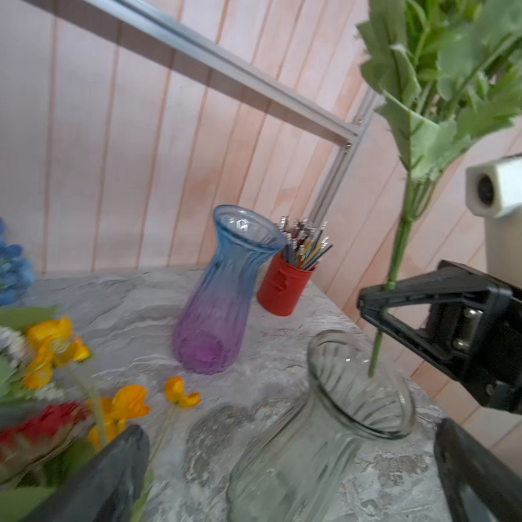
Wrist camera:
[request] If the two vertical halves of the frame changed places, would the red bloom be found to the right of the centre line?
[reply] Yes
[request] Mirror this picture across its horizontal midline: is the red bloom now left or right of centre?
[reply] Left
